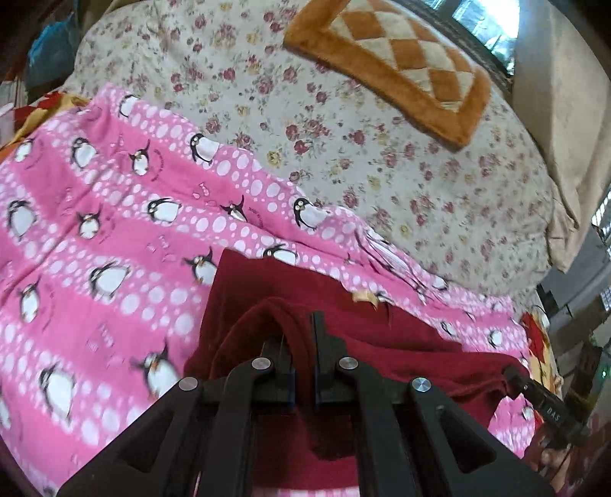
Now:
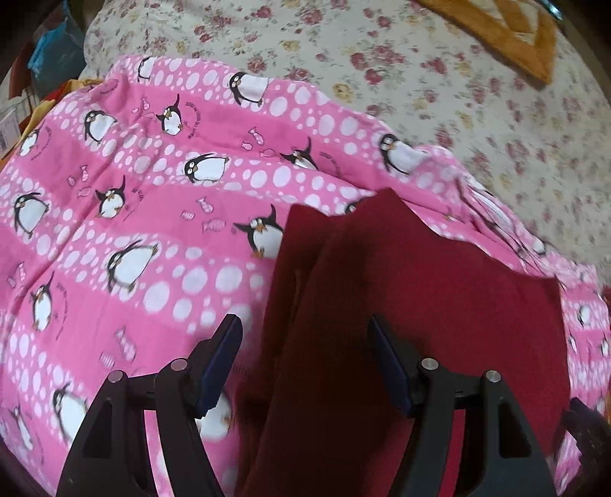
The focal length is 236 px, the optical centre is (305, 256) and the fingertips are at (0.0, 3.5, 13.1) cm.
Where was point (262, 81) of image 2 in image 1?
[215, 145]
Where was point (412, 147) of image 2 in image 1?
[319, 208]
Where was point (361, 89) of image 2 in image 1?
[288, 157]
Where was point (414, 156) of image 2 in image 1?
[319, 215]
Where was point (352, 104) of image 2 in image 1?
[279, 170]
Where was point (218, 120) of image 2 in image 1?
[177, 170]
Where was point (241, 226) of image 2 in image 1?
[188, 260]
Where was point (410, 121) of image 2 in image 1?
[323, 185]
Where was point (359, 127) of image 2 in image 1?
[280, 191]
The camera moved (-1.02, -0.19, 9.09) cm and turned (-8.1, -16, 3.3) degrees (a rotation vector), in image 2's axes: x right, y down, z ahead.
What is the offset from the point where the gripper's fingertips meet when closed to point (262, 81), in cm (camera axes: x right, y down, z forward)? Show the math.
Match in image 1: (215, 145)
Lens distortion: too large to triangulate
Depth ≈ 20.9 cm
Right of the camera ≈ -4.9 cm
Down from the camera ≈ -19.8 cm
From the fingertips = (right, down, depth) - fingertips = (-4.9, -19.8, 20.9) - (0.0, 3.5, 13.1) = (-4.9, -23.3, 7.8) cm
Between the fingers? no
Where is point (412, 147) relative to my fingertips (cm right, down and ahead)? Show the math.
Match in image 1: (319, 208)
Lens distortion: too large to triangulate
Depth ≈ 21.6 cm
Right of the camera ≈ 11.5 cm
Down from the camera ≈ -11.7 cm
From the fingertips = (right, down, depth) - fingertips = (11.5, -11.7, 21.6) - (0.0, 3.5, 13.1) = (11.5, -15.2, 8.5) cm
Between the fingers? no
